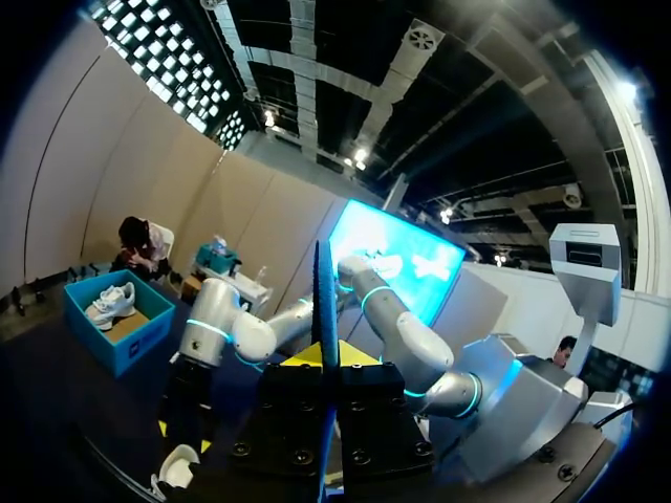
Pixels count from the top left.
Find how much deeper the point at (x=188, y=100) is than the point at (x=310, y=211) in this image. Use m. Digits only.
1.80
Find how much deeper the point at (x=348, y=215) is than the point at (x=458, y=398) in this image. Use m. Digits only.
1.48
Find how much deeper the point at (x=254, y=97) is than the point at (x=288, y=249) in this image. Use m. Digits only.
3.69
